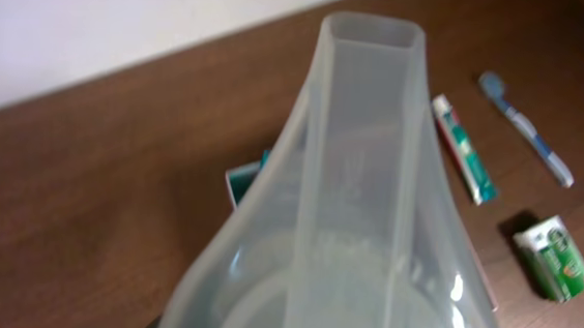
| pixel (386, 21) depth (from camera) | 49 cm |
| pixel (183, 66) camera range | 43 cm |
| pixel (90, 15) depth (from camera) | 34 cm |
